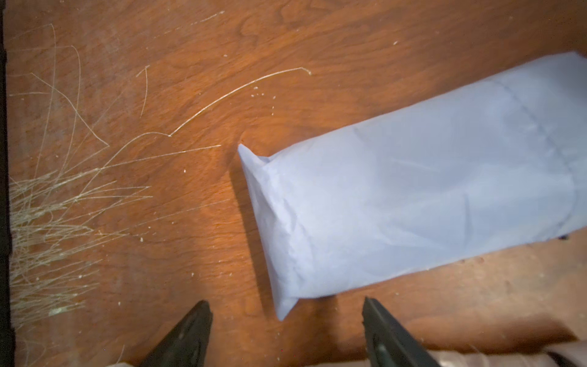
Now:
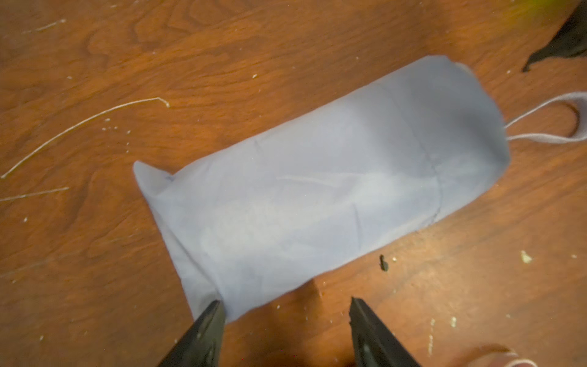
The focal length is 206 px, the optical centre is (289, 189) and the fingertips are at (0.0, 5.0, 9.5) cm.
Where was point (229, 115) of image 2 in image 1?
[370, 79]
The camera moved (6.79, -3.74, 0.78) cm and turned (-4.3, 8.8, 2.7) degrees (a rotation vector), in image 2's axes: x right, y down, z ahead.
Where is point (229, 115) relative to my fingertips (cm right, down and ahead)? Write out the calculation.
Match in image 1: (370, 79)
Lens distortion: small
With the camera's turn undone = (370, 79) rotated by (4.3, -8.8, -2.7) degrees = (332, 61)
Parallax in x = 332 - 229 = 103 px
Pixels from centre = 332 - 289 = 43 px
Depth = (focal length * move right - pixels from centre * move ahead) / parallax = (206 * 6.79 - 43 * 0.78) / 103 = (1398.74 - 33.54) / 103 = 1365.2 / 103 = 13.3 cm
Right of the camera ~ -3.9 cm
Down from the camera ~ -4.5 cm
Offset = (right, down, depth) - fingertips = (-3.9, -4.5, 13.3) - (0.0, 5.0, 9.5) = (-3.9, -9.5, 3.8) cm
Between the fingers? no
